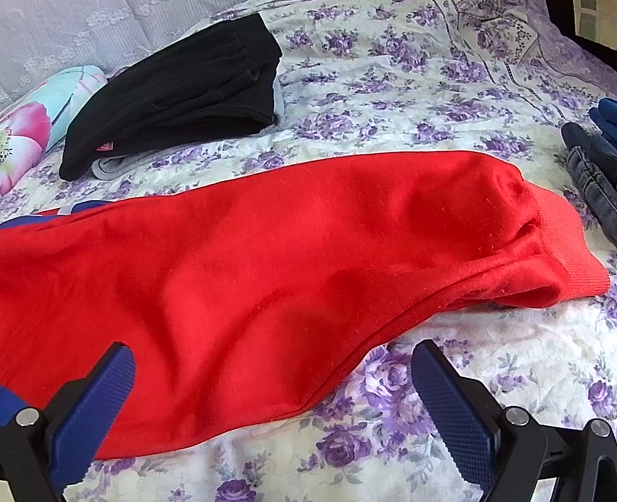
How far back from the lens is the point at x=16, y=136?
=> Somewhere near 39.9 cm.
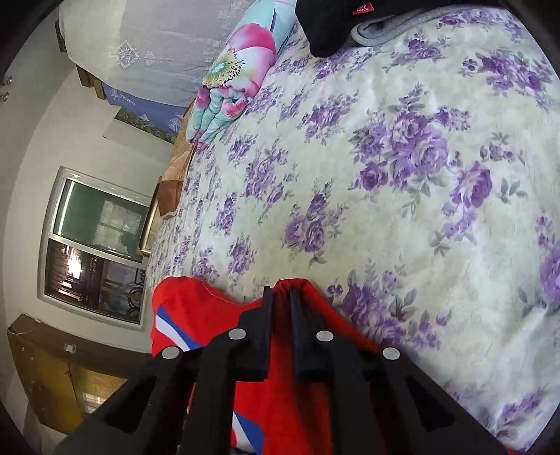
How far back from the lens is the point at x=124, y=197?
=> Somewhere near 142.5 cm.
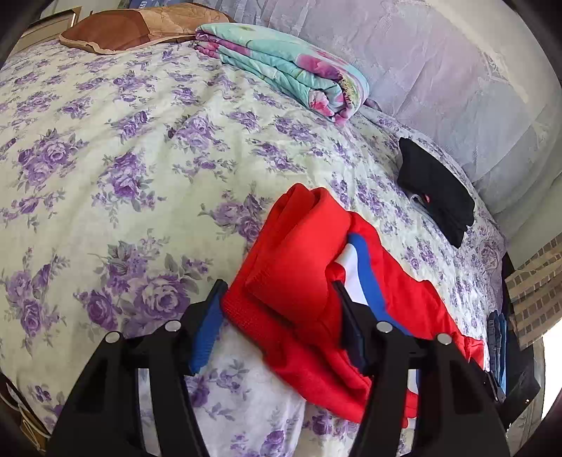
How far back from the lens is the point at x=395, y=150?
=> Somewhere near 59.0 cm.
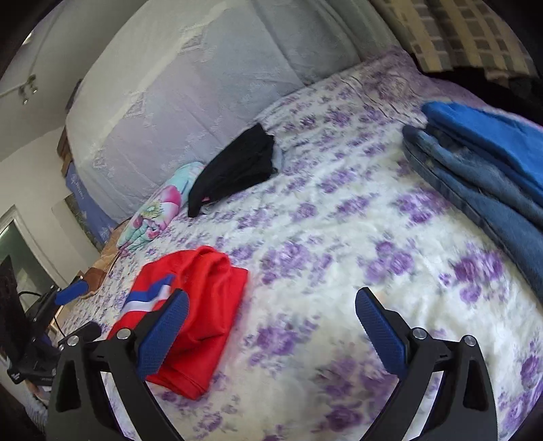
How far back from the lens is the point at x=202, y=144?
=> Somewhere near 87.8 cm.
